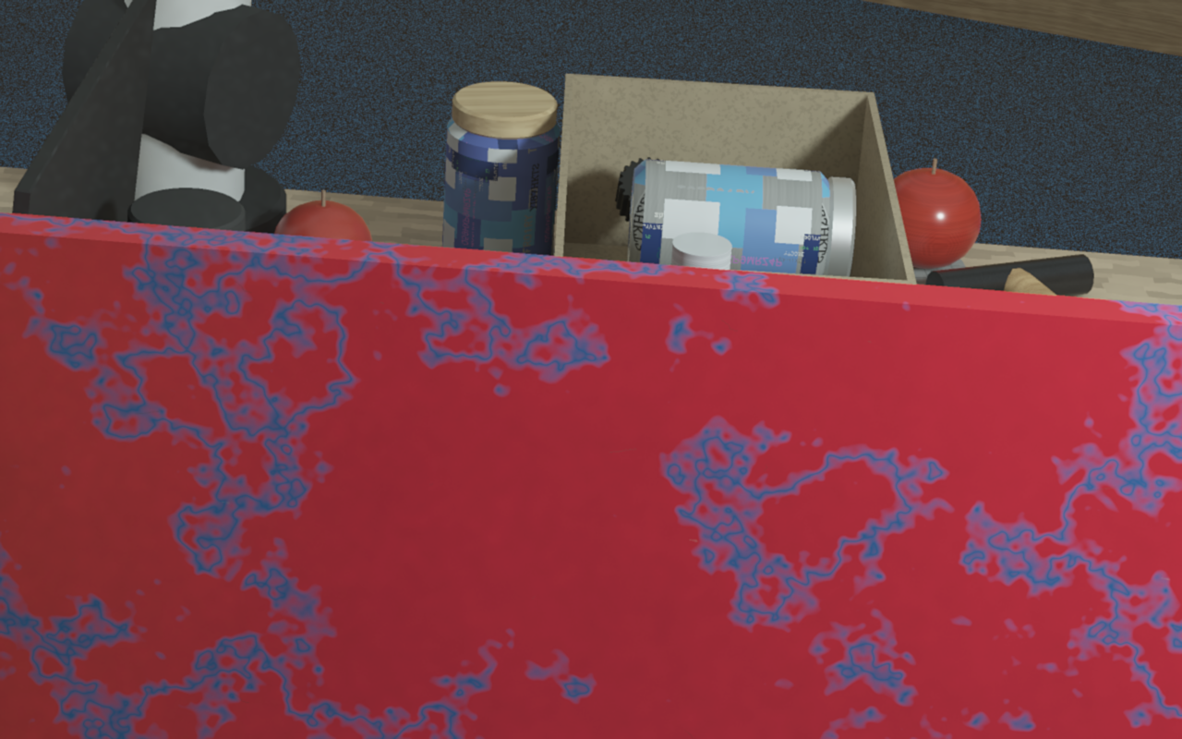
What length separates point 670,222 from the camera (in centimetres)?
156.9

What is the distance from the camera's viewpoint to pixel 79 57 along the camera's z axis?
5.688 feet

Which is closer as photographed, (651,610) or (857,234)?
(651,610)

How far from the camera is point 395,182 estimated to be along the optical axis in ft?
12.20

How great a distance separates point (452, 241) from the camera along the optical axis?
1771 mm

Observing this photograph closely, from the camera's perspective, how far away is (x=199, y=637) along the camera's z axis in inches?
47.65

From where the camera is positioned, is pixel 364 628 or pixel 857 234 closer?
pixel 364 628

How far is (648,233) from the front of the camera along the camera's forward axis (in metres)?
1.57

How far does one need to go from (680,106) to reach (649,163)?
21.2 cm

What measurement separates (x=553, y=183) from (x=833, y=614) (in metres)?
0.63

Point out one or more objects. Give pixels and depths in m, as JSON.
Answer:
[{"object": "jar", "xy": [745, 214], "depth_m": 1.570}]

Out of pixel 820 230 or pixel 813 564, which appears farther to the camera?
pixel 820 230

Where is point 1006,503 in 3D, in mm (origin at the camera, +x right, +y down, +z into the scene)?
(174, 56, 1158)

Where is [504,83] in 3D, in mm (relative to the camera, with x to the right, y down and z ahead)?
(-55, -184, 1776)

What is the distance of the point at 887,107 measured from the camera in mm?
4088

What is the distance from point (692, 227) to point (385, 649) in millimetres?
441

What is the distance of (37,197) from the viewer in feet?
4.46

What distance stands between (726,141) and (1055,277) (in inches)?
9.11
